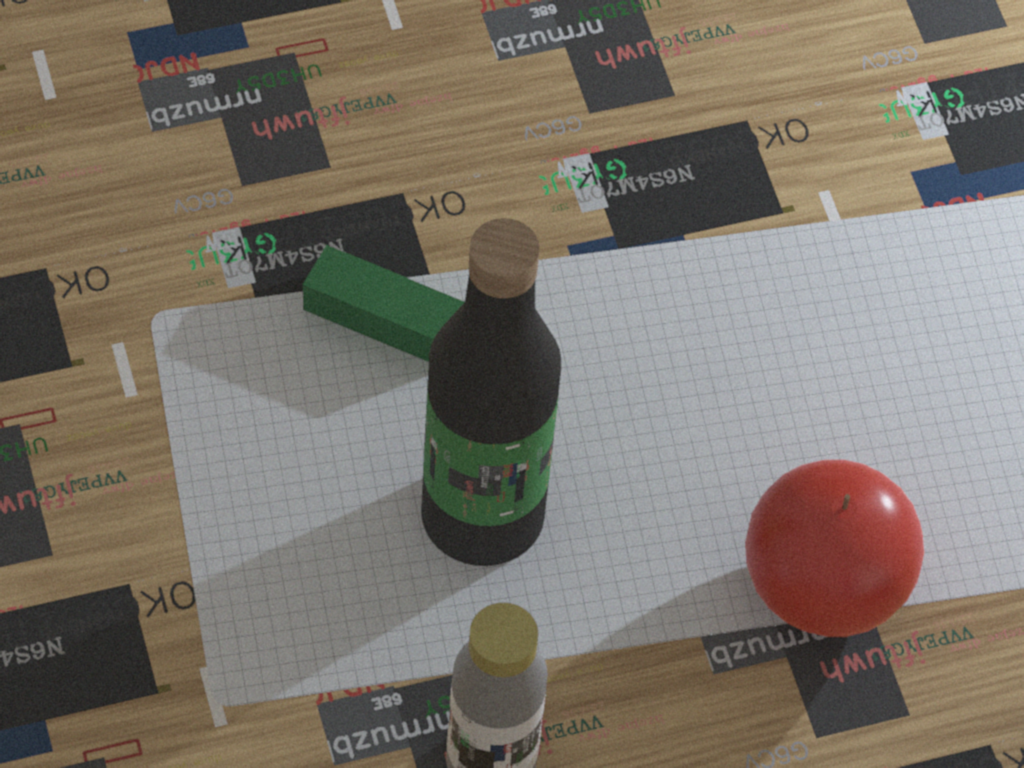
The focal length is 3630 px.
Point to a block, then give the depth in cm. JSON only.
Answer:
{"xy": [376, 302], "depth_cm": 178.3}

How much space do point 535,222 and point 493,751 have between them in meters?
0.33

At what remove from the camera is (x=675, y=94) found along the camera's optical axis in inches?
74.27

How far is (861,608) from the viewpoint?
1.68 metres

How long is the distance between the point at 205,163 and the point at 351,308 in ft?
0.41

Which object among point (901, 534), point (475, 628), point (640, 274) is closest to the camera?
point (475, 628)

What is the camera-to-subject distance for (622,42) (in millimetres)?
1902

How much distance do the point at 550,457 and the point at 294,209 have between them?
23.1 cm

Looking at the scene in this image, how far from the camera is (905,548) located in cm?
167.8

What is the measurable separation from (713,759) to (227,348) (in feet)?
1.05

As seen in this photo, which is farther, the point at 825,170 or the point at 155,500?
the point at 825,170

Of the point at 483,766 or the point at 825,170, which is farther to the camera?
the point at 825,170

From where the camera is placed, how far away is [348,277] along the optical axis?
5.872ft

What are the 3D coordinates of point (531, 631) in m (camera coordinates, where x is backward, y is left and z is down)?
(-1.576, -0.008, 0.107)

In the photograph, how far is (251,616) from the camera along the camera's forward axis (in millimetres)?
1716

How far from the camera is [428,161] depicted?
1.86 metres

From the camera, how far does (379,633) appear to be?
171.4cm

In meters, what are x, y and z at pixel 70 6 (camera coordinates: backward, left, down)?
(-1.898, 0.231, -0.197)
